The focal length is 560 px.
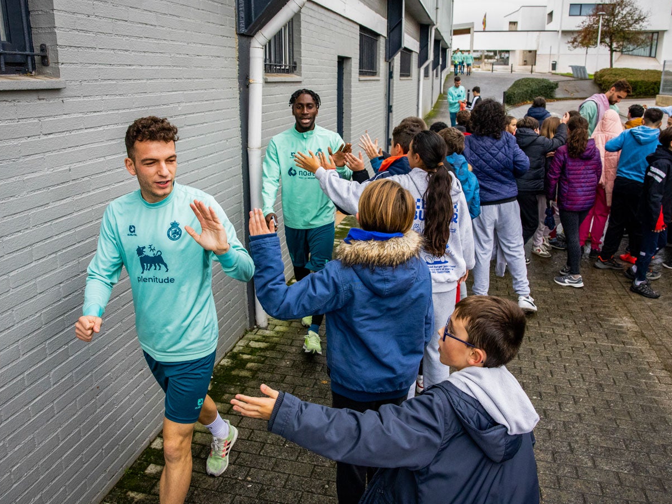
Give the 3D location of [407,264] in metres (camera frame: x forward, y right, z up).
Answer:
(2.62, 0.33, -0.06)

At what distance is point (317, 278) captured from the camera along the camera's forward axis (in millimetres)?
2551

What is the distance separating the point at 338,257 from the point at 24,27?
6.42 ft

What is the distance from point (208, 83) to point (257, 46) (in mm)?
805

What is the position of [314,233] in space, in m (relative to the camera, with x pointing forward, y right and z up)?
(5.22, -0.20, 0.18)

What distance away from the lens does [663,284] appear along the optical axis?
7342 millimetres

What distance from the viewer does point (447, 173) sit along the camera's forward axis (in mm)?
3713

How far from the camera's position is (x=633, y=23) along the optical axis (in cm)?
4926

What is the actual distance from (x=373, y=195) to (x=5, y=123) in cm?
172

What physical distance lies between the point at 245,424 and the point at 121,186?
1.97m

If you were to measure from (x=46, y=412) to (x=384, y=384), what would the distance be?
1775 millimetres

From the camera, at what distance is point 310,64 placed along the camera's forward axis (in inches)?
284

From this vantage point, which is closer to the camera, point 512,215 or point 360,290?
point 360,290

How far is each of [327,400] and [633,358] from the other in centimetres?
301

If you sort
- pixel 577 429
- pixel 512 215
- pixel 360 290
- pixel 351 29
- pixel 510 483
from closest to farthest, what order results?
pixel 510 483 → pixel 360 290 → pixel 577 429 → pixel 512 215 → pixel 351 29

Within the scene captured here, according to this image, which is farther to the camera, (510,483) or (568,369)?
(568,369)

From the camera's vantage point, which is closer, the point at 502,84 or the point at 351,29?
the point at 351,29

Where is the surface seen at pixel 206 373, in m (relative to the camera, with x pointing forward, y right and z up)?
(3.03, -0.71, -0.67)

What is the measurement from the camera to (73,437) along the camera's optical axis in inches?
121

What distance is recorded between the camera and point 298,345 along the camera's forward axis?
538cm

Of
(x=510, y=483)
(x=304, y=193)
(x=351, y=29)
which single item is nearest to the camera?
(x=510, y=483)

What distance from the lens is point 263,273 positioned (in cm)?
249

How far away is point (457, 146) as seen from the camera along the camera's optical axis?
481 centimetres
